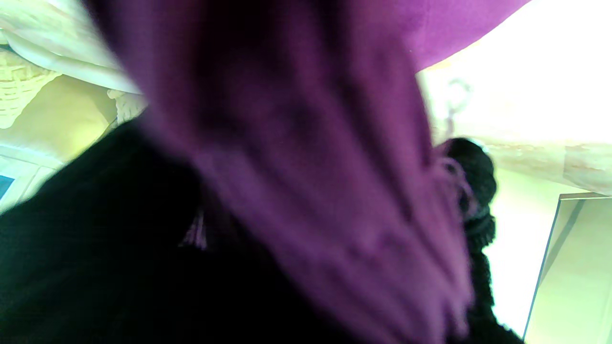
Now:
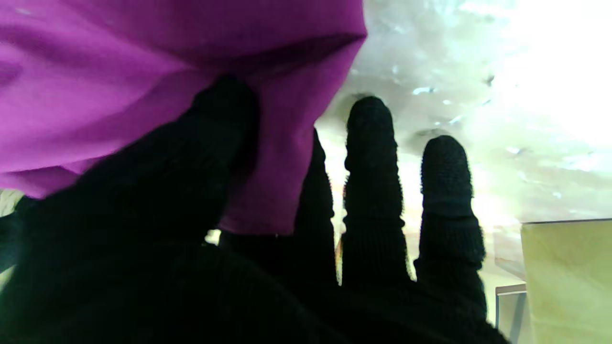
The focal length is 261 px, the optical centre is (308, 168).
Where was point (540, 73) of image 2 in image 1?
out of view
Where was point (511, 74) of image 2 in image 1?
out of view
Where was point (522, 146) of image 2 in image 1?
out of view
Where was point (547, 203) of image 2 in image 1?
out of view
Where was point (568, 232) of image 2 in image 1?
out of view
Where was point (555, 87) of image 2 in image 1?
out of view
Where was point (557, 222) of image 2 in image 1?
out of view
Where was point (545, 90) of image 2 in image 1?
out of view
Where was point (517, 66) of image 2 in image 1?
out of view
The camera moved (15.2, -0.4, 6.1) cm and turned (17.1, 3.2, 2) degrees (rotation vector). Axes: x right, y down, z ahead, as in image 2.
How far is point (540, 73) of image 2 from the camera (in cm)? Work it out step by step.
Same point in image 1: out of view, so can't triangulate
Depth by eye ≈ 7.6 cm
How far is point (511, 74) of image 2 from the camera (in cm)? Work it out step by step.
Same point in image 1: out of view, so can't triangulate
Depth by eye ≈ 8.0 cm
